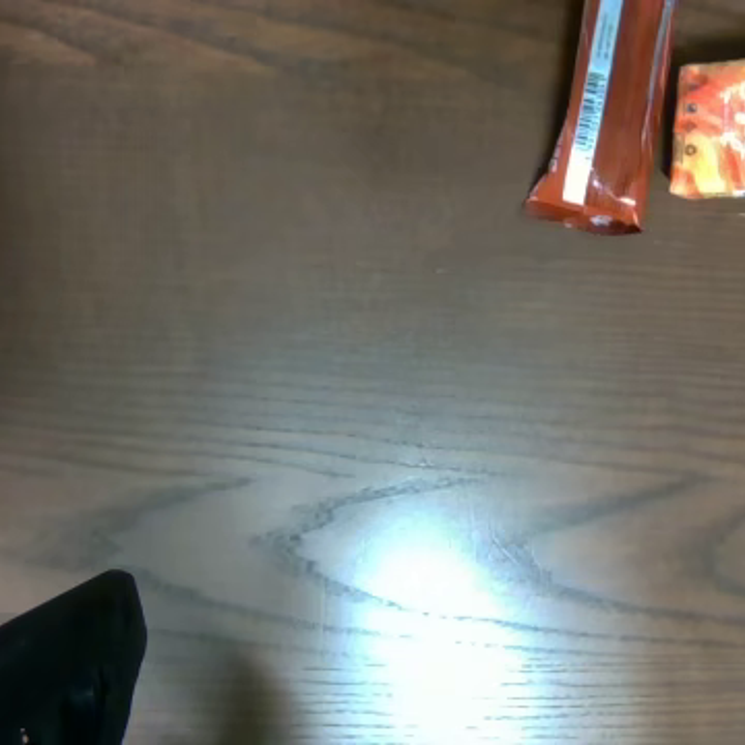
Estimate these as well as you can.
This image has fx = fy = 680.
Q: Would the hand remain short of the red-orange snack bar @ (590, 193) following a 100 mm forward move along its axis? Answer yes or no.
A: yes
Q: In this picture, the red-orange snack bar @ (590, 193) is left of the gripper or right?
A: That's right.
